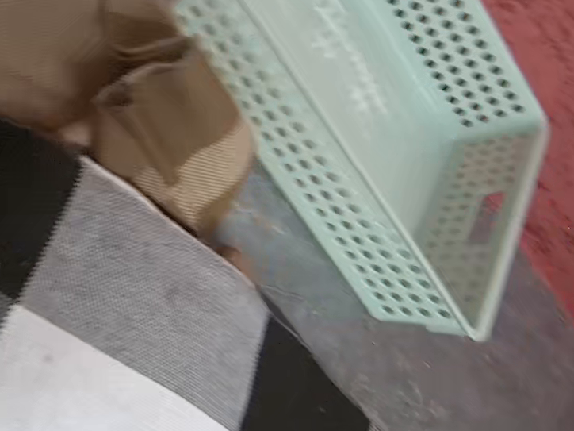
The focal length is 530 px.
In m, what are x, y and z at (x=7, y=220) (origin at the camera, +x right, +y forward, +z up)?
(-0.140, 0.246, -0.003)

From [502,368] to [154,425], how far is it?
0.470m

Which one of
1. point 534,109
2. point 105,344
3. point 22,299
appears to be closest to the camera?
point 22,299

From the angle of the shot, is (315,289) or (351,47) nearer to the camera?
(315,289)

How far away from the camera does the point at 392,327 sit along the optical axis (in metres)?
0.540

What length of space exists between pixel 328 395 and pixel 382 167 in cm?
21.4

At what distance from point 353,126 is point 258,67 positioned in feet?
0.597

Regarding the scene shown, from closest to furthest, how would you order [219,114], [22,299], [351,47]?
[22,299] < [219,114] < [351,47]

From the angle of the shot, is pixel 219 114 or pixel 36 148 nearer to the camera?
pixel 36 148

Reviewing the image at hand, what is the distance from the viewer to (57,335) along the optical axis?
0.251 metres

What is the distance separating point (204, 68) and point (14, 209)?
0.135 metres

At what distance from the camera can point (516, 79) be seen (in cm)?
58.8

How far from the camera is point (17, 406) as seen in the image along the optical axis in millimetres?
237

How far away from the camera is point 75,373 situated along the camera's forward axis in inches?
10.03

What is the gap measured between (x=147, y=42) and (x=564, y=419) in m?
0.636

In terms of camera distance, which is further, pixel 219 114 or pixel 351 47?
pixel 351 47

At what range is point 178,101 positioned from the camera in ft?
1.015

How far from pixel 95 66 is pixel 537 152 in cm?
42.5

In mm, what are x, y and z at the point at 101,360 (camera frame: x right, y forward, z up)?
(-94, 264, -71)

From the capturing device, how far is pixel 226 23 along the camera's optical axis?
0.358m

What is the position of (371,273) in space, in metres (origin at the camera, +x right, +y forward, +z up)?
(0.059, 0.474, -0.042)

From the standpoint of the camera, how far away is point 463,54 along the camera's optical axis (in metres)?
0.587

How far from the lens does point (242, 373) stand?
34.0 centimetres
